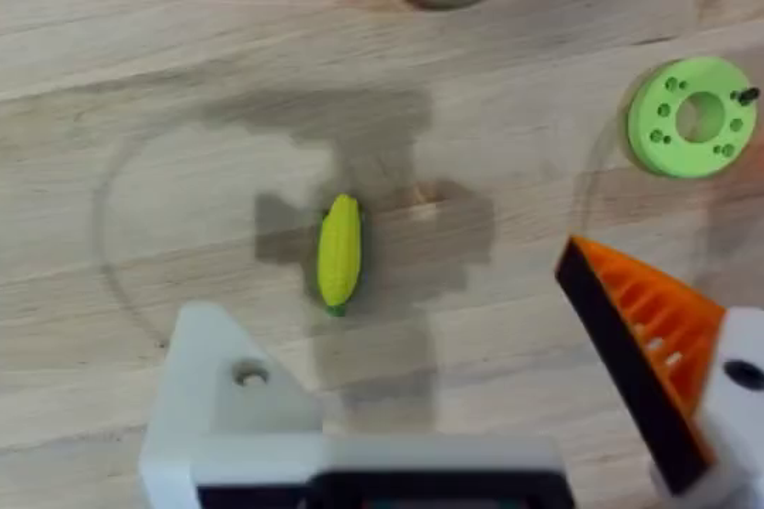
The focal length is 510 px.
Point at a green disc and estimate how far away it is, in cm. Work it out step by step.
Location: (701, 84)
Endpoints: (628, 117), (756, 117)
Size in pixels = 756 − 628 = 128 px
Actual size ≈ 9.5 cm
Depth = focal length × actual size / size in pixels = 510 × 9.5 / 128 = 37.9 cm
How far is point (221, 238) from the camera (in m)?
0.417
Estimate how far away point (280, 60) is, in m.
0.409
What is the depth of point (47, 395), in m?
0.423
